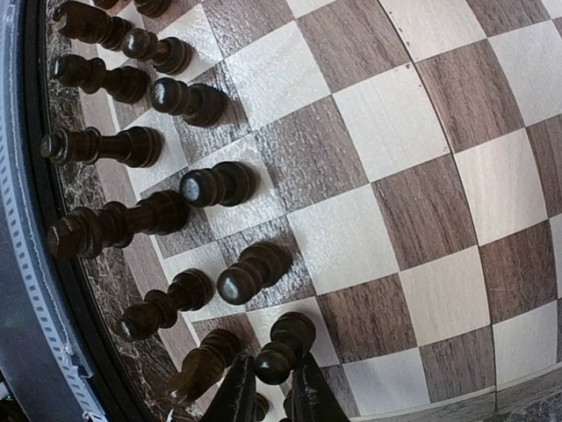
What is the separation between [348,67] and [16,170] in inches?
10.96

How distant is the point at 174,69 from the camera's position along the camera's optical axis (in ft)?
0.34

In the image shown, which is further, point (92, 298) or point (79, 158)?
point (92, 298)

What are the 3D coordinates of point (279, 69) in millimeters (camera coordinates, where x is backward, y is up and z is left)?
(-94, 48, -2)

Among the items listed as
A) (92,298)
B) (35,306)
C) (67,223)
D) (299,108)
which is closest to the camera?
(67,223)

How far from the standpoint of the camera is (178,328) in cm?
12.9

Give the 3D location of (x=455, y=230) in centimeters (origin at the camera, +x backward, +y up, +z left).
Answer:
(-8.3, -0.6, -5.7)

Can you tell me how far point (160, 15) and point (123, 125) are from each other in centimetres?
5.3

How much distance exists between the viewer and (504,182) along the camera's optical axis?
2.93 inches

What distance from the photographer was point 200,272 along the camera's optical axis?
117 millimetres

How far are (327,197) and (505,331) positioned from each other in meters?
0.08

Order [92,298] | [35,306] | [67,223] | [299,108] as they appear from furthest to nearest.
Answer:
1. [35,306]
2. [92,298]
3. [299,108]
4. [67,223]

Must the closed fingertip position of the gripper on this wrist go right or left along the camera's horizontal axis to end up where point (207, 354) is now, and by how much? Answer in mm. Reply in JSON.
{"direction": "left", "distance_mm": 25}

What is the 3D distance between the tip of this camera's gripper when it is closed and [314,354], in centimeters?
2.1

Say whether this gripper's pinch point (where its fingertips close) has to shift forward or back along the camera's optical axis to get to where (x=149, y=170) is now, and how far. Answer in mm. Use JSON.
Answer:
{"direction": "forward", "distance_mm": 26}

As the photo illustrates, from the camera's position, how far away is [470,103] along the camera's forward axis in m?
0.07

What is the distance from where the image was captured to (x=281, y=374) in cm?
7.7

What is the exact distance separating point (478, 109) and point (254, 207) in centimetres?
8.2

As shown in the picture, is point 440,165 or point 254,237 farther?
point 254,237

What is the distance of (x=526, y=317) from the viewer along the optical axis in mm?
76

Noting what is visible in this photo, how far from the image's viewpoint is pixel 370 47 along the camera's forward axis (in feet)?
0.27

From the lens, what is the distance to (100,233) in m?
0.08

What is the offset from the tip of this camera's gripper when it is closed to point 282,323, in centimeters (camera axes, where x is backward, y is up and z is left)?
(-0.5, 1.4, -0.3)

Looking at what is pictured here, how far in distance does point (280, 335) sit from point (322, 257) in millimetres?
29

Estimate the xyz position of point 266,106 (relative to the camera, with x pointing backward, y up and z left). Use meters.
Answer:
(-0.098, 0.035, 0.002)

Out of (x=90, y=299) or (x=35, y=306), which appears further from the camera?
(x=35, y=306)

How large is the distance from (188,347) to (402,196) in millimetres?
113
